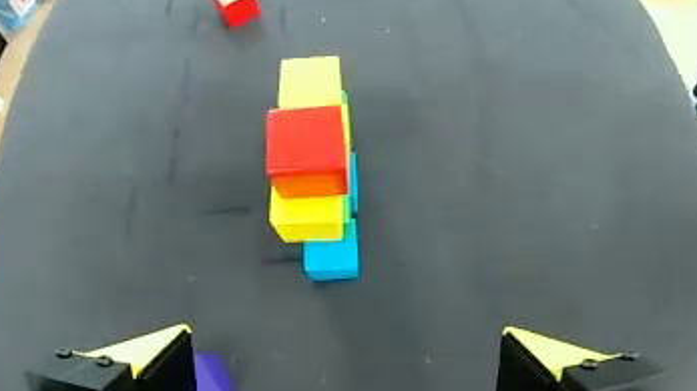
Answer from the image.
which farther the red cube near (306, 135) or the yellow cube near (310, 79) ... the yellow cube
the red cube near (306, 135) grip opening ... 3 cm
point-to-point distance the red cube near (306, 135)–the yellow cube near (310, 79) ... 6 cm
